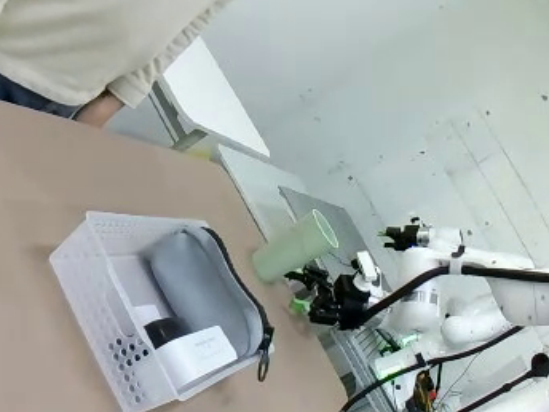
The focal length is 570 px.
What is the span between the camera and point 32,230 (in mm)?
587

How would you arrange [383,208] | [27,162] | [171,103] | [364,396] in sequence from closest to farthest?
[27,162], [171,103], [364,396], [383,208]

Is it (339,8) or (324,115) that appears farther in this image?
(324,115)

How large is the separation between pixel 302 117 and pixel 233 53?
90.8 centimetres

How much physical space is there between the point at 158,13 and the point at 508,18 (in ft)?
10.931

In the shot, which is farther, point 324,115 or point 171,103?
point 324,115

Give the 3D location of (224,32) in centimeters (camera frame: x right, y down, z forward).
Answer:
(-26.3, -94.0, 301.4)

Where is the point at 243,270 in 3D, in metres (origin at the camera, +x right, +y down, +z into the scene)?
(-0.057, 0.118, 1.055)

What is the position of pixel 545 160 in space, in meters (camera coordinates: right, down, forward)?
(1.678, -0.326, 3.329)

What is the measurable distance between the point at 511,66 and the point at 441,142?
0.695m

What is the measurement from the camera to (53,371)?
1.622 ft

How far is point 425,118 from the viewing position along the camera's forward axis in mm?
3649

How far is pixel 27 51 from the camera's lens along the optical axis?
0.707m

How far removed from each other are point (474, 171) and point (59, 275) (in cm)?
328.4

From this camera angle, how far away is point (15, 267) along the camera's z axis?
0.530m

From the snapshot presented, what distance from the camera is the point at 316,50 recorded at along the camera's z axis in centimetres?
353.4

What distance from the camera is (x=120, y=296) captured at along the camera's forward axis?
55.8 cm

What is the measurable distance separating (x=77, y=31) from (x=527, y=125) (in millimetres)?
3259

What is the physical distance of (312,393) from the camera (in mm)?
1001

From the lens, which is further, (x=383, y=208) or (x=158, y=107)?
(x=383, y=208)

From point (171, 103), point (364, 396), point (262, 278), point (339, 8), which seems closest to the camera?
point (262, 278)

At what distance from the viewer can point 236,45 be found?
3164mm

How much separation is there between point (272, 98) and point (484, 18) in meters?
1.527
